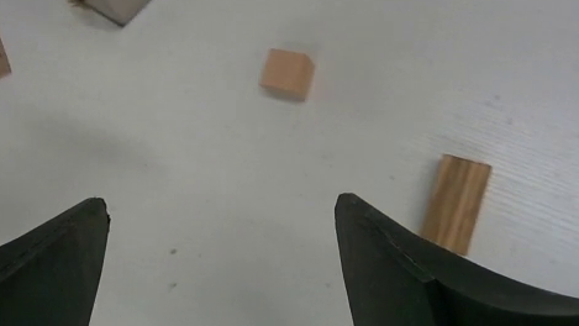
Prompt: To land on the wood block located at (462,179), should the small pale block located at (289,71) move up or down on screen?
Response: down

Prompt: State whether the gripper appears to the left or right of the wood block located at (462,179) in the photo.
Response: left

Prompt: Hey, can you tell whether the small pale block located at (289,71) is left or right of the gripper in this picture?
Response: right

